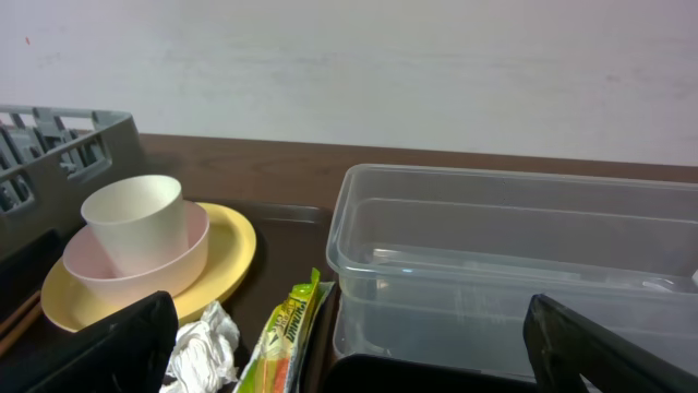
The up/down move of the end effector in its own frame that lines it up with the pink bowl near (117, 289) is 117 millimetres down.
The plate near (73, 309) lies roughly 321 millimetres from the fingertips.
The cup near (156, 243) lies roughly 243 millimetres from the fingertips.
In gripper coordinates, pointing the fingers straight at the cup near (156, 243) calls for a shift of 154 millimetres left and 82 millimetres down.
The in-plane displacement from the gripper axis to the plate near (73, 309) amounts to 237 millimetres left and 145 millimetres down.
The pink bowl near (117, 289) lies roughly 268 millimetres from the fingertips.
